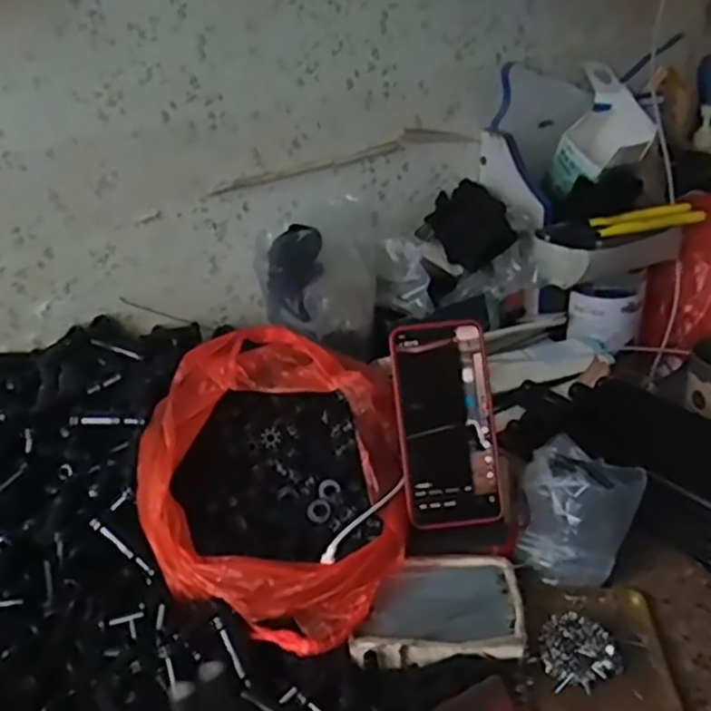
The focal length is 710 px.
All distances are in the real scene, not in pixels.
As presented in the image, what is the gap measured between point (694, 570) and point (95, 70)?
2.330 feet

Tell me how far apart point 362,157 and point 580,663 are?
2.005 feet

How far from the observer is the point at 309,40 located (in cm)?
79.4

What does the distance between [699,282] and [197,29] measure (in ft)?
2.194

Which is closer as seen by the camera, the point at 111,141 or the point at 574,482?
the point at 574,482

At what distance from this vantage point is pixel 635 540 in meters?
0.624

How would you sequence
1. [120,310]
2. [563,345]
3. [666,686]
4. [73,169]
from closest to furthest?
[666,686] < [73,169] < [120,310] < [563,345]

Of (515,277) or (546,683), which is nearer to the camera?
(546,683)

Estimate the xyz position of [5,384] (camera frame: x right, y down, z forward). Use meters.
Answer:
(-0.350, 0.029, 0.715)

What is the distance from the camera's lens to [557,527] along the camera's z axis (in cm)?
56.2

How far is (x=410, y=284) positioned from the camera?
82.9 cm

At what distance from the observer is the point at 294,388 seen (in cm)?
62.3

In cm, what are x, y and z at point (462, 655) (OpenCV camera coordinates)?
(7.6, 21.3, 50.8)

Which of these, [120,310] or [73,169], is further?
[120,310]

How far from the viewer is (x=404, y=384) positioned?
1.914ft

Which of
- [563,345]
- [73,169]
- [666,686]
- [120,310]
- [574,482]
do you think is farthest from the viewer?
[563,345]

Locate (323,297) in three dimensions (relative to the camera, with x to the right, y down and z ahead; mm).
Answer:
(-35, -63, 774)

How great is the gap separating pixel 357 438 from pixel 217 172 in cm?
37.7

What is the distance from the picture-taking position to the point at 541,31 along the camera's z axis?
3.036 ft

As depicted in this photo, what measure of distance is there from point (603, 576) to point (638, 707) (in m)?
0.107

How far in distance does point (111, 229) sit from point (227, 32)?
0.241 meters

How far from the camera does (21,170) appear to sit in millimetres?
701

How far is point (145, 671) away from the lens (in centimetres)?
49.3
